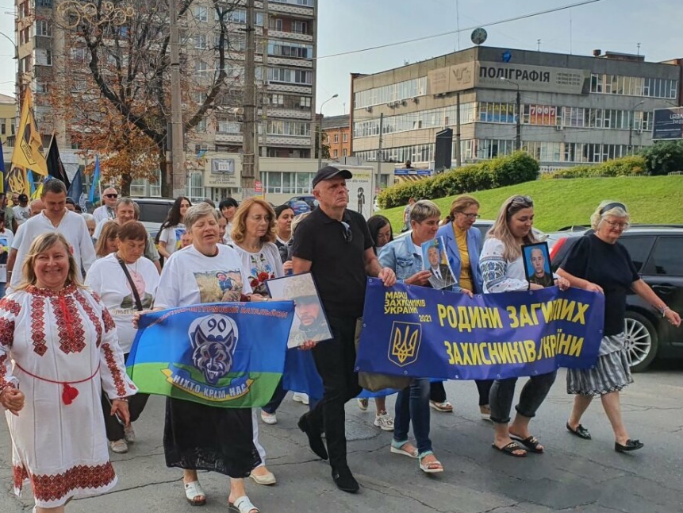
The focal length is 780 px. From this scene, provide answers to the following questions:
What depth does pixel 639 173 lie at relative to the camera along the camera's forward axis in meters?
40.6

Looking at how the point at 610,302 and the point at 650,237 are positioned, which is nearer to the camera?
the point at 610,302

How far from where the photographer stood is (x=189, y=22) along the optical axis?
3509cm

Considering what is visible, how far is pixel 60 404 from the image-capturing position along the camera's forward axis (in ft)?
11.2

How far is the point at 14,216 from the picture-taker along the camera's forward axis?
1598 centimetres

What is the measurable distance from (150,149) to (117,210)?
22.2 metres

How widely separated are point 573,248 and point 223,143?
70964mm

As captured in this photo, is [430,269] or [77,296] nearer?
[77,296]

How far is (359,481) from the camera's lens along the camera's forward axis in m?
5.14

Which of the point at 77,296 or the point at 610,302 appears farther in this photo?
the point at 610,302

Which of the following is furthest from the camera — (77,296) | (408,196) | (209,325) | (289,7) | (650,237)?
(289,7)

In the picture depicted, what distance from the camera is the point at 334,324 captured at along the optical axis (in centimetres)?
499

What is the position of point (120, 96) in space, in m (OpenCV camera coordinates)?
(-8.02, -5.80, 27.71)

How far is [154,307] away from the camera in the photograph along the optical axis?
15.2 ft

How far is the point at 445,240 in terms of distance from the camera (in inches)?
252

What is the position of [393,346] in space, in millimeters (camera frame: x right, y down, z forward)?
(344, 601, 5260)

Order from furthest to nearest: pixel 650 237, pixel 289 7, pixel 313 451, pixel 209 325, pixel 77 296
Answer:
pixel 289 7 → pixel 650 237 → pixel 313 451 → pixel 209 325 → pixel 77 296

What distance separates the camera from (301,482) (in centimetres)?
506

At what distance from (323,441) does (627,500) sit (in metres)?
2.09

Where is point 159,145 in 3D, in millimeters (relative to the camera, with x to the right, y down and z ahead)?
(-6720, -4097, 28393)

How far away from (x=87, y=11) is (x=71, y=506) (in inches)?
887

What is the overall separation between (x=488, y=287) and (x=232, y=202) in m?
5.46

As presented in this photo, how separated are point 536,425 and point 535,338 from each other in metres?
1.19
